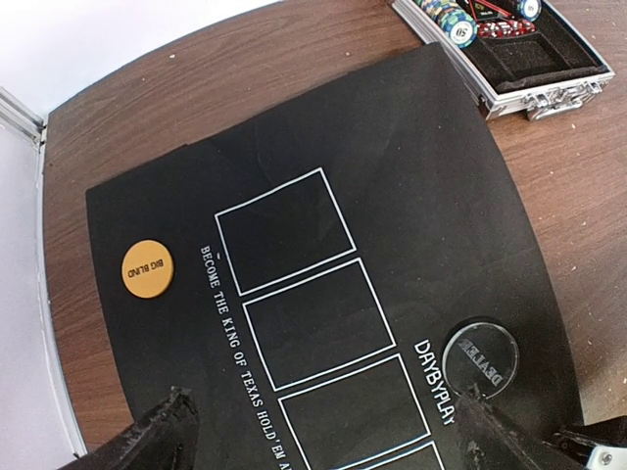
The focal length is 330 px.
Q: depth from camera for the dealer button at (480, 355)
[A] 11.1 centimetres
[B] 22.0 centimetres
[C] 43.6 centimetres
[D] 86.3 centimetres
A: [B]
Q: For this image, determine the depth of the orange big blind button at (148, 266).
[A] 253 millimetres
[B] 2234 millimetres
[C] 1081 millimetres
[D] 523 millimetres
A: [A]
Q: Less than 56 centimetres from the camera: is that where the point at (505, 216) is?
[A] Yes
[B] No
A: [A]
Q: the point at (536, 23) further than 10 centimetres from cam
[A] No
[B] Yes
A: [B]
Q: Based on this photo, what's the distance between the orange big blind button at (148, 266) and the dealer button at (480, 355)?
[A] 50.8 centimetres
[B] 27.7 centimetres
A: [B]
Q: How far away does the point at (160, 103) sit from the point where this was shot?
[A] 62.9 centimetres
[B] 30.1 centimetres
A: [B]
